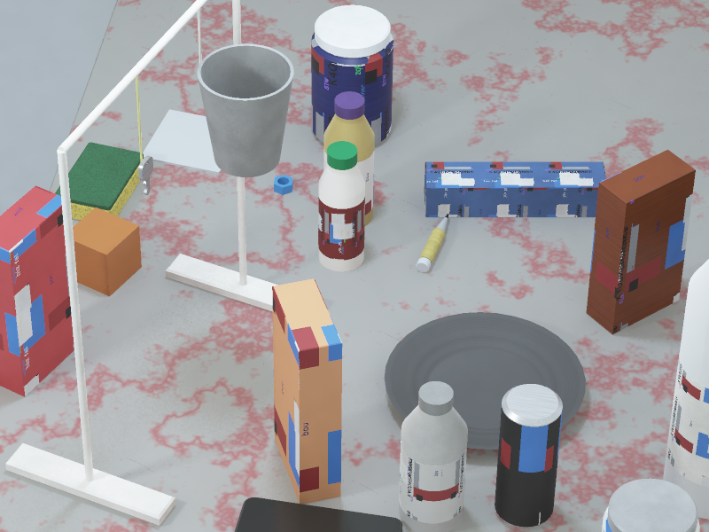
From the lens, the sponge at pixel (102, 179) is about 2.49 metres away.
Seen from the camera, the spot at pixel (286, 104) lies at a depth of 2.14 metres.
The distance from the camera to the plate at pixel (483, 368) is 2.31 metres.
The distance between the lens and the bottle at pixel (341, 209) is 2.38 metres.
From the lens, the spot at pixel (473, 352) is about 2.33 metres away.
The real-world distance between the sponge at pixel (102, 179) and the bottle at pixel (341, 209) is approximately 0.28 metres.
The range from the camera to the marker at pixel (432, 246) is 2.44 metres.
